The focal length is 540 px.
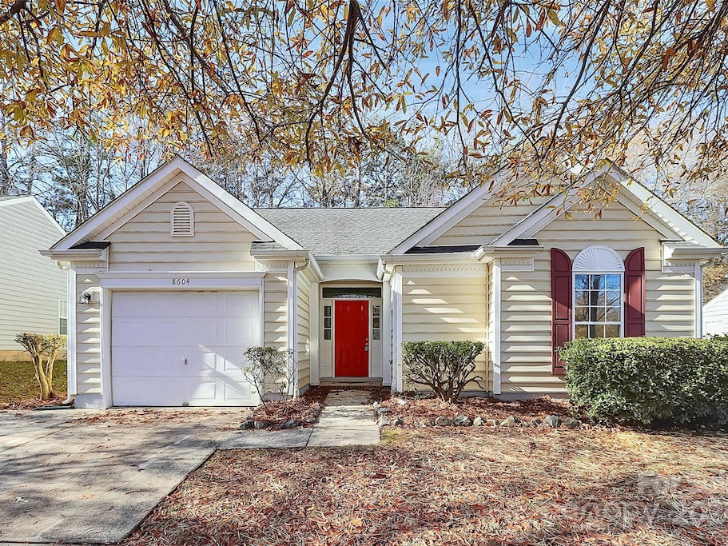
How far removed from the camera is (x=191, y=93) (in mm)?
4720

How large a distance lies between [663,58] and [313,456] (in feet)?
16.5

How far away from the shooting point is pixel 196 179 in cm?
958

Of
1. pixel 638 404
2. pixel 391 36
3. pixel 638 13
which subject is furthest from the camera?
pixel 638 404

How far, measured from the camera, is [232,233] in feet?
31.8

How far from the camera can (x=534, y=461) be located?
223 inches

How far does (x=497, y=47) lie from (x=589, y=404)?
16.9 ft

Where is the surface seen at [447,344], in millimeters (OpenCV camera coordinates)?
(1388, 1189, 8955)

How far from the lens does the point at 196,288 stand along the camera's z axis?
959 cm

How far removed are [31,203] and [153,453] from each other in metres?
14.0

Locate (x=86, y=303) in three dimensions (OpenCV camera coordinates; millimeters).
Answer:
(-4997, 547, 9607)

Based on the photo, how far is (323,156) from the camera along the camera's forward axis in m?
5.08

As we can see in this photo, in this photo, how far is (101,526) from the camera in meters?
4.02

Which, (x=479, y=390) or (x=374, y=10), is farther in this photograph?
(x=479, y=390)

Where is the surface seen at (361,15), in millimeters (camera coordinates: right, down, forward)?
(-18, -1923, 4000)

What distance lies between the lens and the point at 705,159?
238 inches

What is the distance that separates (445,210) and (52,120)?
6896 millimetres

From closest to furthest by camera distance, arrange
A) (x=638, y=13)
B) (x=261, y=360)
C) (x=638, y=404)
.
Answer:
(x=638, y=13), (x=638, y=404), (x=261, y=360)

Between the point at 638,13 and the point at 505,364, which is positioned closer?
the point at 638,13

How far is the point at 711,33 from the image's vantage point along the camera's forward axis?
4.42 metres

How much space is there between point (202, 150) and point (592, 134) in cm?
396

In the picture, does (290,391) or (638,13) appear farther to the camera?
(290,391)

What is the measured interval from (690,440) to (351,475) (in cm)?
436
